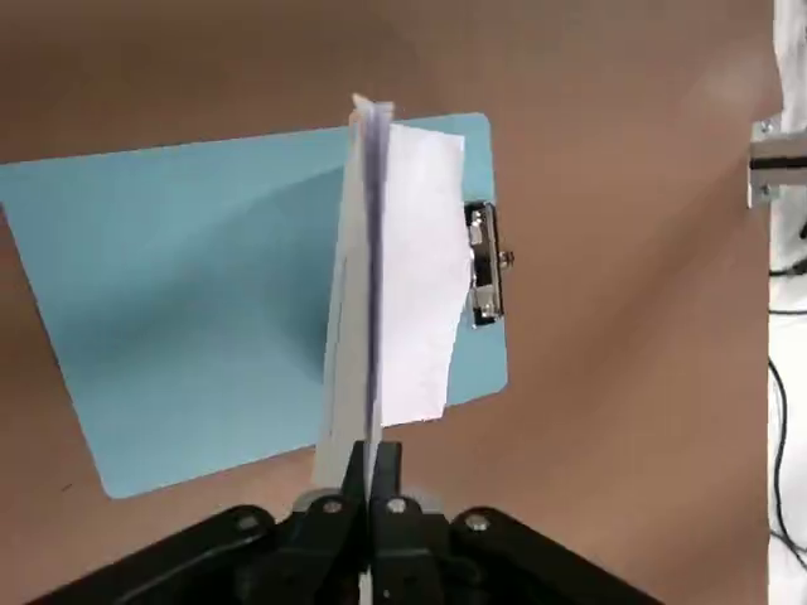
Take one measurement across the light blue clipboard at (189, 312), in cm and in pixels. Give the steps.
Actual size ≈ 22.4 cm
Endpoints: (171, 146), (207, 473)
Apparent size = √((207 - 171)² + (473 - 146)²) = 329 px
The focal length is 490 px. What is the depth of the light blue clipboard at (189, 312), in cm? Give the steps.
Depth = focal length × actual size / apparent size = 490 × 22.4 / 329 = 33.4 cm
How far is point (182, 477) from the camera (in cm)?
34.5
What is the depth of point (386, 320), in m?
0.20
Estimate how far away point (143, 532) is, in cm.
34.6
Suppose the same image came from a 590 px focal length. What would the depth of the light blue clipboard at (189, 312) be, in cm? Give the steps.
Depth = focal length × actual size / apparent size = 590 × 22.4 / 329 = 40.2 cm
